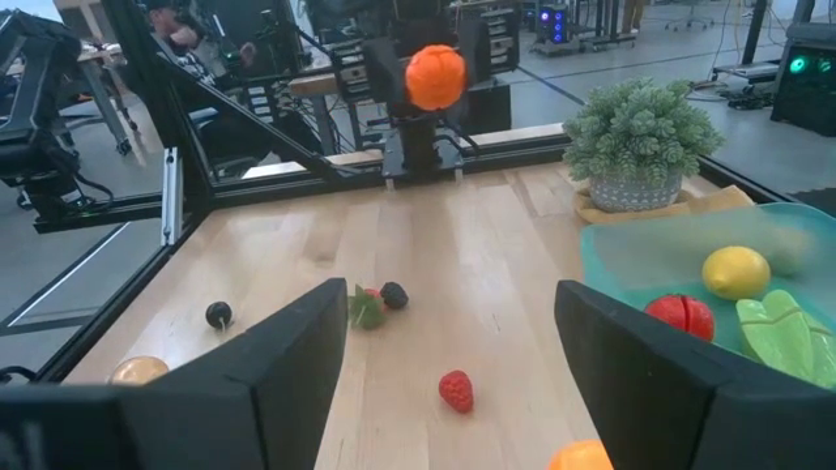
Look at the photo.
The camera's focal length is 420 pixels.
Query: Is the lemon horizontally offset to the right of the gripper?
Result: yes
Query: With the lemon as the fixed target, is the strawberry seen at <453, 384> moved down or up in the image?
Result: up
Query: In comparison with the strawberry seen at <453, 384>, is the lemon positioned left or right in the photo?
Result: right
